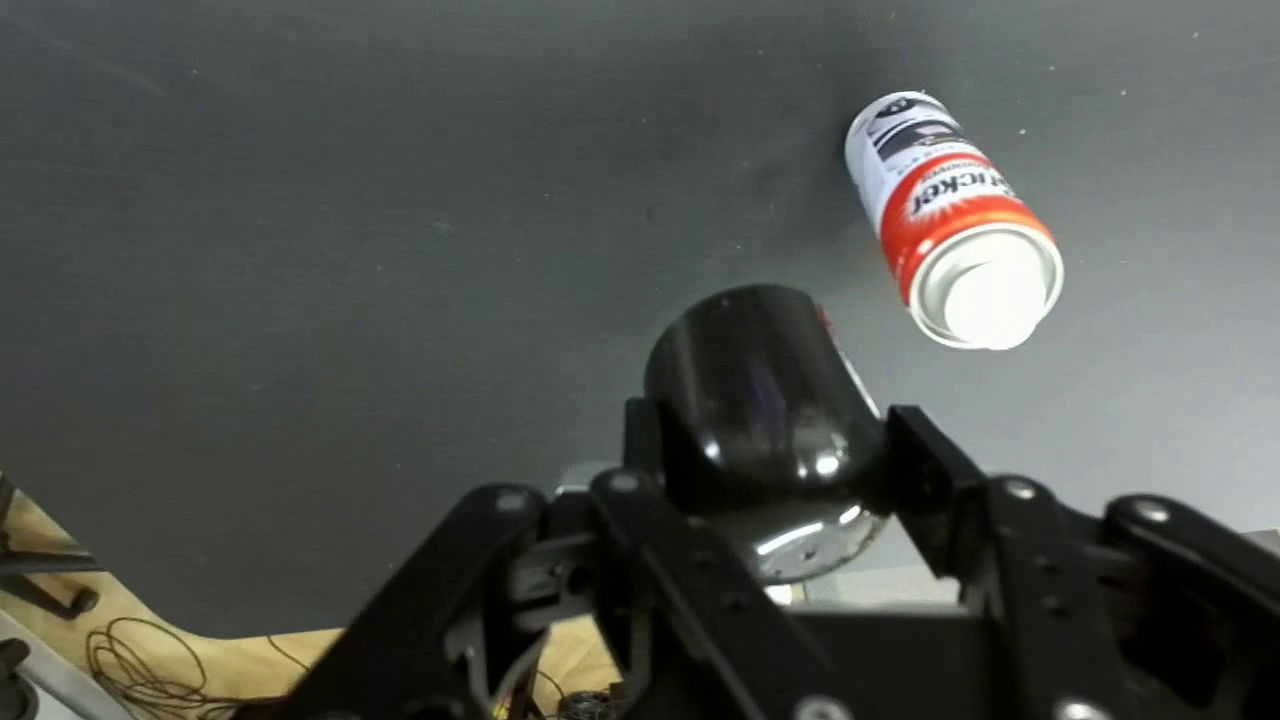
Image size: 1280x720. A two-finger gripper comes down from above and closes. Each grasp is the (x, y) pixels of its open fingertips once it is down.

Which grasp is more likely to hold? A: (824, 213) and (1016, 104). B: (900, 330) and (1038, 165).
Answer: B

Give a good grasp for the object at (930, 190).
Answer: [[873, 302], [1065, 199]]

